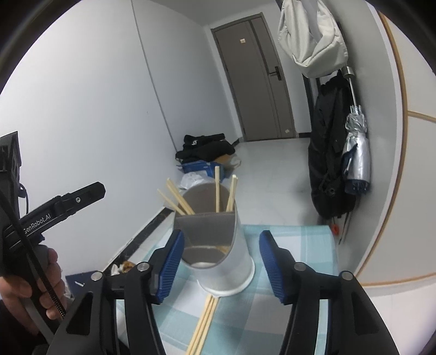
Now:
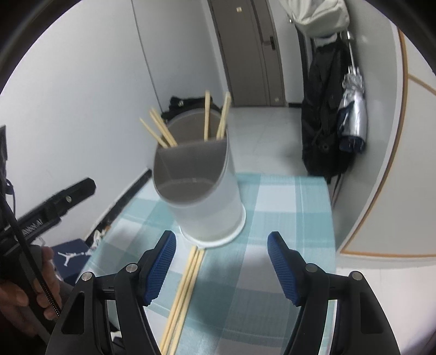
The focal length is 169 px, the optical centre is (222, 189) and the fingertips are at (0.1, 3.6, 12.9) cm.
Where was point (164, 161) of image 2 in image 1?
[181, 227]
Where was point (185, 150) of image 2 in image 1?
[200, 219]
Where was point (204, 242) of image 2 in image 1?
[218, 292]
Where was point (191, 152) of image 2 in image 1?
[205, 221]
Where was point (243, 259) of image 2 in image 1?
[252, 306]
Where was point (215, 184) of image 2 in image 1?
[226, 252]
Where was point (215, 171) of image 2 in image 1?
[227, 241]
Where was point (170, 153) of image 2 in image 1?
[186, 221]
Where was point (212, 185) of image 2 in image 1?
[224, 253]
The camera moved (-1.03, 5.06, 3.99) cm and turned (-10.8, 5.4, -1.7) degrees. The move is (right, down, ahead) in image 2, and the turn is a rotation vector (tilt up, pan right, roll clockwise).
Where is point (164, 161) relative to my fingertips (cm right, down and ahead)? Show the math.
Same point in image 1: (181, 227)
Lens distortion: too large to triangulate
Depth ≈ 24.1 cm
Right of the camera ≈ -8.8 cm
Down from the camera ≈ -4.1 cm
Offset = (right, down, depth) - fingertips = (-8.8, -4.1, 24.1) - (0.1, 3.6, 12.9) = (-8.9, -7.7, 11.2) cm
If I closed now, would that point be between the fingertips? no
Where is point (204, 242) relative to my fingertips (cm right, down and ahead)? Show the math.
Same point in image 1: (218, 292)
Lens distortion: too large to triangulate
Depth ≈ 24.9 cm
Right of the camera ≈ -2.8 cm
Down from the camera ≈ 8.2 cm
Offset = (right, down, depth) - fingertips = (-2.8, 8.2, 24.9) - (0.1, 3.6, 12.9) = (-2.9, 4.6, 12.0) cm
If I closed now, would that point be between the fingertips? no
